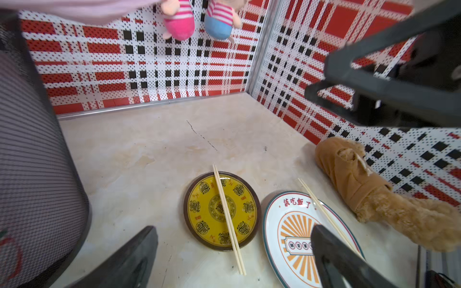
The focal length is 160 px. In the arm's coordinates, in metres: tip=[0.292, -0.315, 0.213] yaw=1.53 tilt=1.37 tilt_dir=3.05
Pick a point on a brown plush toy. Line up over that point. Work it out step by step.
Brown plush toy: pixel (361, 184)
Spot straight below the gripper: below the image
Gap right in the image ≈ 0.330 m
Gap up in the image ≈ 0.188 m
Image right, in the arm's axes = (cos(yaw), sin(yaw)) = (cos(1.53), sin(1.53)) = (0.041, 0.999)
Image up, in the arm's axes = (-sin(yaw), cos(yaw)) = (-0.999, 0.041)
Move = gap right × image right + gap up × image up = 0.330 × (0.041, 0.999) + 0.188 × (-0.999, 0.041) = (-0.174, 0.337) m
New position = tip + move = (0.292, -0.315) + (-0.174, 0.337) = (0.118, 0.022) m
Length of the move = √((-0.174)² + 0.337²) = 0.379 m
Lined up to begin with (within 0.02 m)? 0.379 ≥ 0.02, so no
